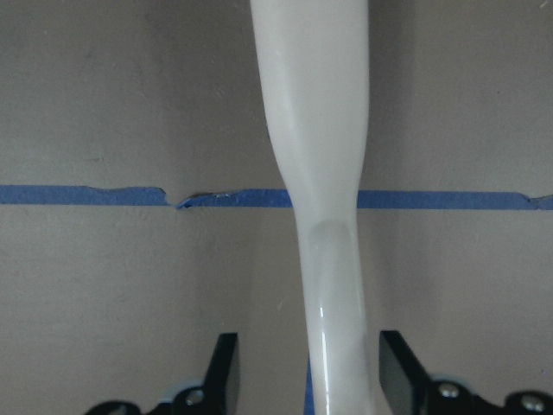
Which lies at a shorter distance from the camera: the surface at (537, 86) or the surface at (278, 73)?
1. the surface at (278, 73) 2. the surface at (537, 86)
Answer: 1
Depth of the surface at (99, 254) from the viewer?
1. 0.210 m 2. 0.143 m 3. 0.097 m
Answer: 1
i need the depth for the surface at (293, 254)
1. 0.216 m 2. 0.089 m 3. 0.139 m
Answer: 1
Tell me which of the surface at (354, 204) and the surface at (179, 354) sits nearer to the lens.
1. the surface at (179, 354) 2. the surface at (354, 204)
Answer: 2
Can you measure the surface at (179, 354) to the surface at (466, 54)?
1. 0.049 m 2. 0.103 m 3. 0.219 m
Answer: 3
